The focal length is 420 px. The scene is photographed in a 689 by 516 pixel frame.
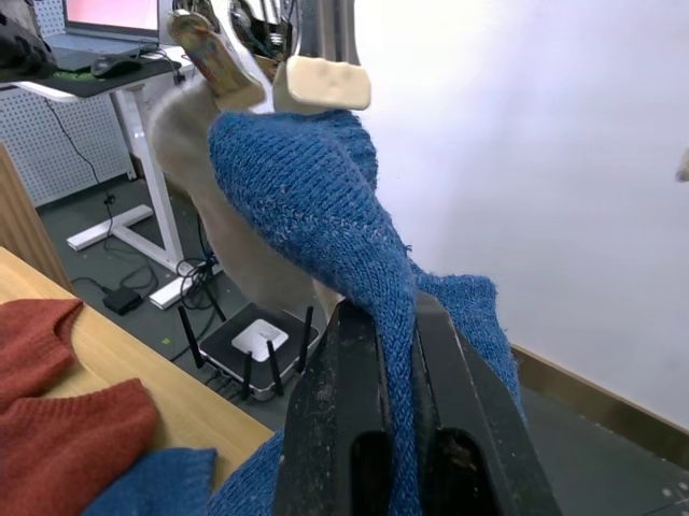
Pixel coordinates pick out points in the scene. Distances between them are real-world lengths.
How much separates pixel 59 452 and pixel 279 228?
0.805ft

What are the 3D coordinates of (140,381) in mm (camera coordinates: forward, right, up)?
(274, -135, -84)

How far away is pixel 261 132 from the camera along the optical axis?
3.49 inches

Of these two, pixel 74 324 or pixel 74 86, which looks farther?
pixel 74 86

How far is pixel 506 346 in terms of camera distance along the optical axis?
0.365 feet

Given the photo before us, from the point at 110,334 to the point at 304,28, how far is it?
0.950 feet

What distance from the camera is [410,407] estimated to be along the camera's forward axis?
0.224ft

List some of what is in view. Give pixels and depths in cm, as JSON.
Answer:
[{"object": "blue sock", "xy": [312, 203], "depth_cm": 8.3}]

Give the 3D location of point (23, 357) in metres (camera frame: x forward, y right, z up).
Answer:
(0.292, -0.228, -0.073)

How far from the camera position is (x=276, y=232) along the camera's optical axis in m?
0.085

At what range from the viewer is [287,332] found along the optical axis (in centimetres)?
112.5

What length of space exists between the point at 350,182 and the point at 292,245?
1.8 cm

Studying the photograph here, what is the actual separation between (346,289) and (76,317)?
1.103ft

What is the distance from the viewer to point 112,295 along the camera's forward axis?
1225 millimetres

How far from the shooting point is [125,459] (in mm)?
235

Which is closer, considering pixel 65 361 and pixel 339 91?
pixel 339 91

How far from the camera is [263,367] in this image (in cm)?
103.3

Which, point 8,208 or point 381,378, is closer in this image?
point 381,378
